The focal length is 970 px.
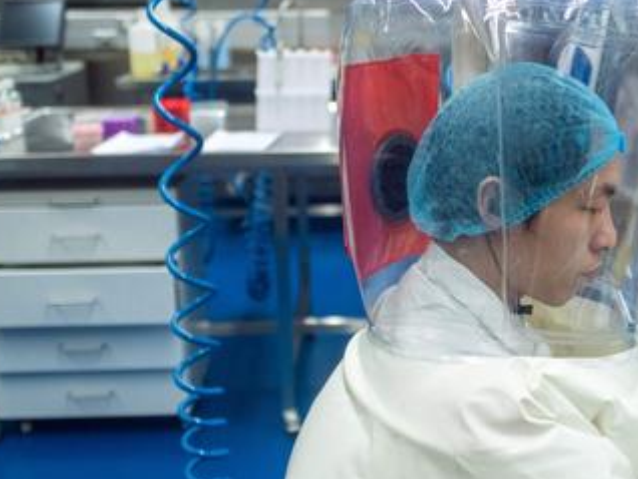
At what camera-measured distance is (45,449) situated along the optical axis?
9.85ft

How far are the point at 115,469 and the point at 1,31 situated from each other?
2829 mm

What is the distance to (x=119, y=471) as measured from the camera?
2851 mm

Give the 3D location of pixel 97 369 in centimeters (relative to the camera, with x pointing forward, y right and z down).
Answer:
(295, -66, 39)

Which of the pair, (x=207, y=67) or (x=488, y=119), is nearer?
(x=488, y=119)

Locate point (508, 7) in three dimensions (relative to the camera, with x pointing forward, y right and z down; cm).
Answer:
(93, 19, -23)

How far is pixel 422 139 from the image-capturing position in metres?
0.94

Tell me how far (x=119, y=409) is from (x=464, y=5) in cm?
230

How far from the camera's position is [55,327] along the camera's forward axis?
115 inches

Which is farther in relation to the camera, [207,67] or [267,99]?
[207,67]

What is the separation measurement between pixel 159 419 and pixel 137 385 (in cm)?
23

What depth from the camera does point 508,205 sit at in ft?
2.91

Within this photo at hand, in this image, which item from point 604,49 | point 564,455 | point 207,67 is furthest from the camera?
point 207,67

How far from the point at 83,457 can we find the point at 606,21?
2376mm

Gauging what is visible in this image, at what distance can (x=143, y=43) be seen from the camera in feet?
12.7

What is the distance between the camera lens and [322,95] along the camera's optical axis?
307 centimetres

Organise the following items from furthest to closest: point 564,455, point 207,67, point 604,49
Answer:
point 207,67
point 604,49
point 564,455

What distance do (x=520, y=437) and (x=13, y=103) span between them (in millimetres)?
2706

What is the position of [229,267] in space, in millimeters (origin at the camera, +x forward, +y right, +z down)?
(4798, -433, 137)

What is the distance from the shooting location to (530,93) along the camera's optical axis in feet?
2.87

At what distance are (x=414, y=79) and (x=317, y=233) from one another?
445 centimetres

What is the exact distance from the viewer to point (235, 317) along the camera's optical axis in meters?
4.02

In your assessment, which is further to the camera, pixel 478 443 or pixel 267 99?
pixel 267 99
